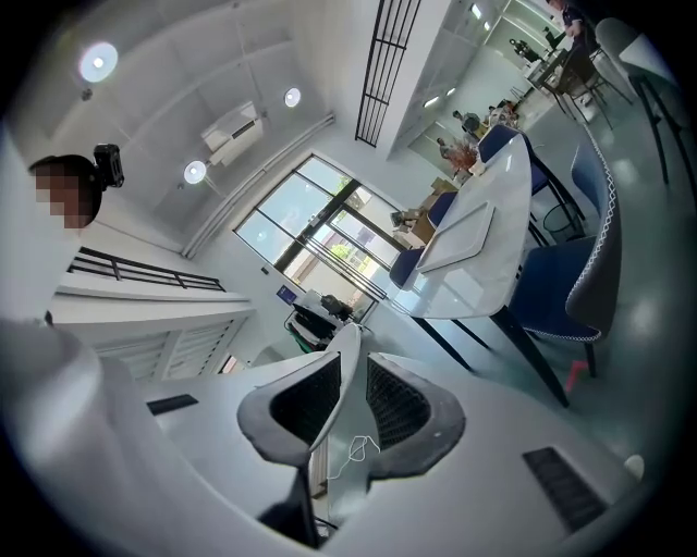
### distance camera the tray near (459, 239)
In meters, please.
About 0.59 m.

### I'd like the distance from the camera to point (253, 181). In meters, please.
Somewhere near 3.75 m.

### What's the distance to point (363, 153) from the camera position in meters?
Looks like 4.44 m.

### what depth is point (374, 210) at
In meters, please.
About 4.62 m.

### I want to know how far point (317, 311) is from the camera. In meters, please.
Close to 3.38 m.

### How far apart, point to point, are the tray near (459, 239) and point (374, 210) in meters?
The distance is about 4.38 m.

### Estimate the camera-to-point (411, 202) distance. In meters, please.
Looks like 4.38 m.

